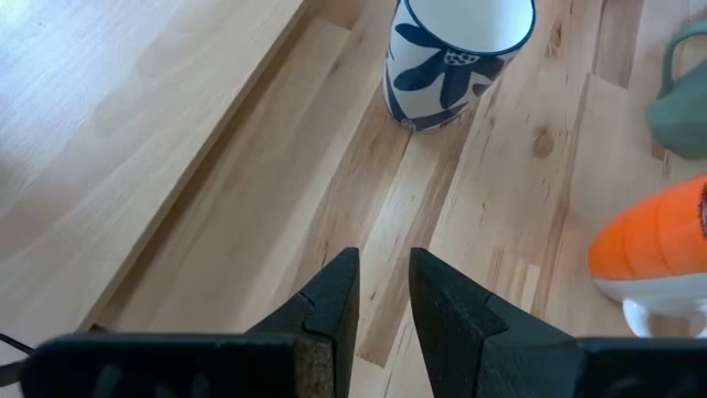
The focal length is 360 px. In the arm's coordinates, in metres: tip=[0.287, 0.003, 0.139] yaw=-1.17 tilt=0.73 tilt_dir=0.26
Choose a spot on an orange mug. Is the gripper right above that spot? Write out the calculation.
Orange mug: at (649, 249)
Where the gripper would land: (345, 309)
Gap right in the image ≈ 0.180 m
Gap up in the image ≈ 0.030 m
Image right, in the arm's axes = (cos(yaw), sin(yaw)) = (cos(-1.17), sin(-1.17)) = (0.390, -0.921)
Image up, in the arm's axes = (-sin(yaw), cos(yaw)) = (0.921, 0.390)
Move = gap right × image right + gap up × image up = 0.180 × (0.390, -0.921) + 0.030 × (0.921, 0.390) = (0.098, -0.154) m
Target = tip + move = (0.287, 0.003) + (0.098, -0.154) = (0.385, -0.151) m
Distance to move = √(0.098² + (-0.154)²) = 0.183 m
Lined up (within 0.02 m)? 0.183 ≥ 0.02, so no
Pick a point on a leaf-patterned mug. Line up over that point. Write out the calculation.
Leaf-patterned mug: at (457, 38)
Where the gripper would land: (345, 309)
Gap right in the image ≈ 0.053 m
Gap up in the image ≈ 0.137 m
Image right, in the arm's axes = (cos(yaw), sin(yaw)) = (cos(-1.17), sin(-1.17)) = (0.390, -0.921)
Image up, in the arm's axes = (-sin(yaw), cos(yaw)) = (0.921, 0.390)
Move = gap right × image right + gap up × image up = 0.053 × (0.390, -0.921) + 0.137 × (0.921, 0.390) = (0.147, 0.005) m
Target = tip + move = (0.287, 0.003) + (0.147, 0.005) = (0.434, 0.008) m
Distance to move = √(0.147² + 0.005²) = 0.147 m
Lined up to begin with (within 0.02 m)? 0.147 ≥ 0.02, so no
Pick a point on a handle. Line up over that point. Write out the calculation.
Handle: at (686, 33)
Where the gripper would land: (345, 309)
Gap right in the image ≈ 0.261 m
Gap up in the image ≈ 0.204 m
Image right, in the arm's axes = (cos(yaw), sin(yaw)) = (cos(-1.17), sin(-1.17)) = (0.390, -0.921)
Image up, in the arm's axes = (-sin(yaw), cos(yaw)) = (0.921, 0.390)
Move = gap right × image right + gap up × image up = 0.261 × (0.390, -0.921) + 0.204 × (0.921, 0.390) = (0.290, -0.161) m
Target = tip + move = (0.287, 0.003) + (0.290, -0.161) = (0.577, -0.158) m
Distance to move = √(0.290² + (-0.161)²) = 0.332 m
Lined up to begin with (within 0.02 m)? 0.332 ≥ 0.02, so no
